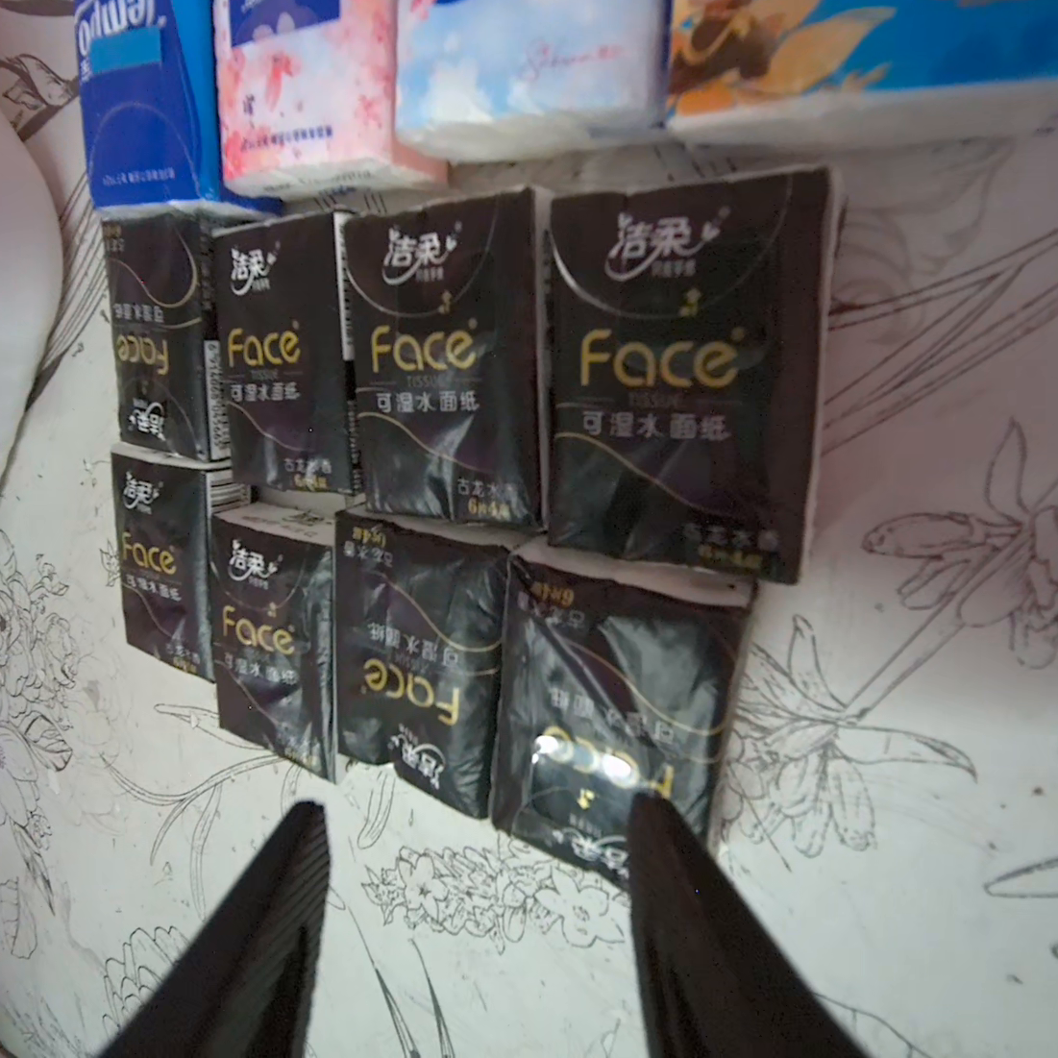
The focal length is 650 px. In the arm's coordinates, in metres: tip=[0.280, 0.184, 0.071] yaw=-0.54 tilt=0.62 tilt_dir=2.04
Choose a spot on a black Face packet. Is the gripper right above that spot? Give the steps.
Black Face packet: pixel (446, 295)
Going straight down, the gripper lands at: (586, 716)
Offset right in the picture ≈ -0.032 m
Offset up in the picture ≈ 0.077 m
Picture right, in the arm's axes = (cos(yaw), sin(yaw)) = (cos(-0.54), sin(-0.54)) = (0.858, -0.514)
Picture up, in the arm's axes = (-sin(yaw), cos(yaw)) = (0.514, 0.858)
Move = offset right × picture right + offset up × picture up = -0.032 × (0.858, -0.514) + 0.077 × (0.514, 0.858) = (0.012, 0.083) m
Goal = tip + move = (0.280, 0.184) + (0.012, 0.083) = (0.292, 0.267) m
Distance to move = √(0.012² + 0.083²) = 0.084 m
Lined up (within 0.02 m)? 0.084 ≥ 0.02, so no
